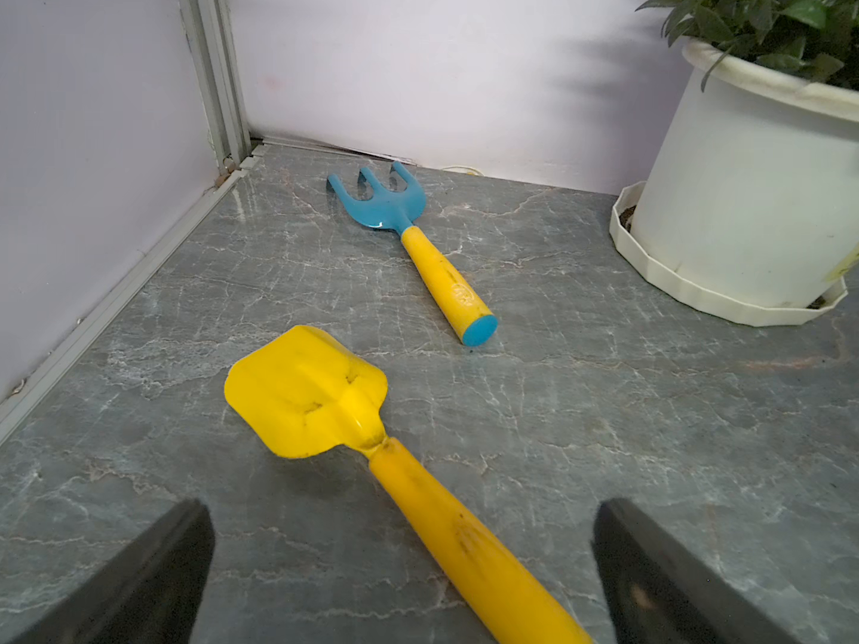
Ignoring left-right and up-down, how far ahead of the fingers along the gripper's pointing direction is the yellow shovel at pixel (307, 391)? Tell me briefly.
About 9.5 cm, forward only.
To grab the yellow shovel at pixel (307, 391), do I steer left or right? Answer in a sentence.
It's left for the yellow shovel at pixel (307, 391).
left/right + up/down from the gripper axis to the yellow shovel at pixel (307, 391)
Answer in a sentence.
The gripper should go 4.4 cm to the left and 4.3 cm down.
